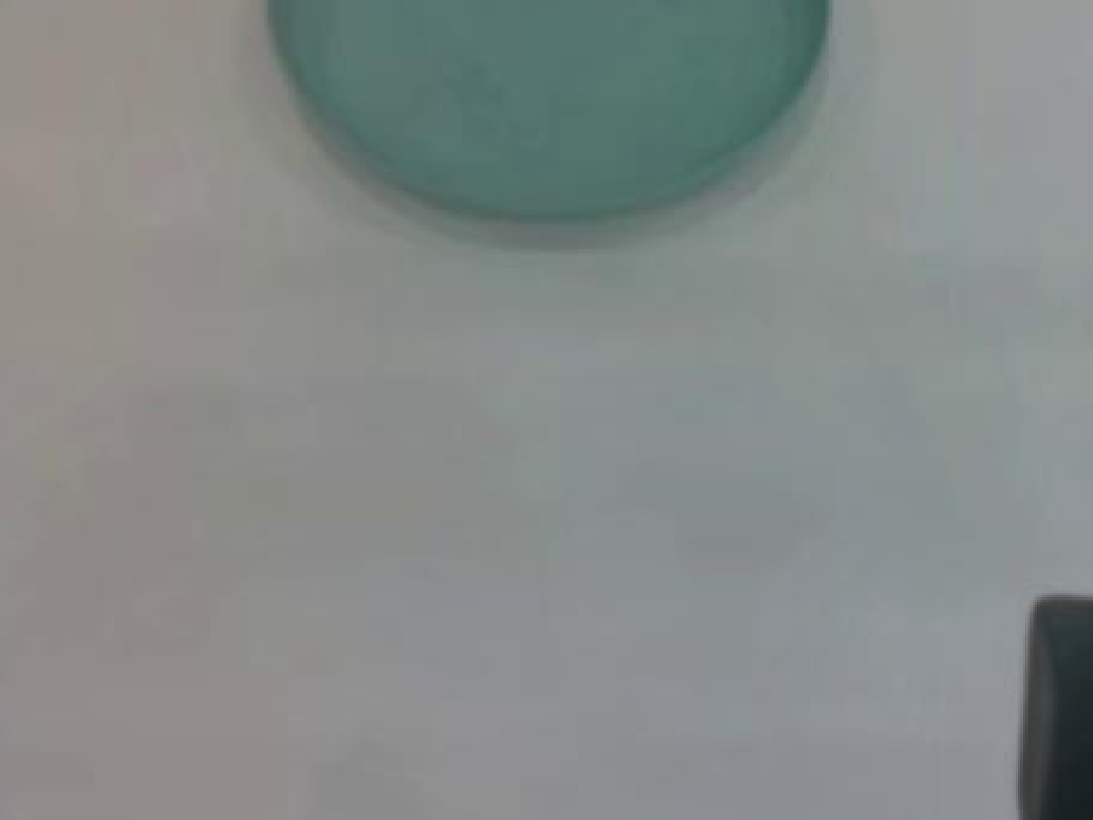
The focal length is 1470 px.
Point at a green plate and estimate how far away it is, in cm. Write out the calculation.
Pixel: (550, 1)
Endpoints: (272, 7), (828, 7)
Size in the image = 828 - 272 = 556 px
True size ≈ 20.7 cm
Depth = focal length × true size / size in the image = 1470 × 20.7 / 556 = 54.7 cm
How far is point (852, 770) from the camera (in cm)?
42.5
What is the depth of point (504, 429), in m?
0.476
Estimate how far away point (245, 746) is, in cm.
41.8
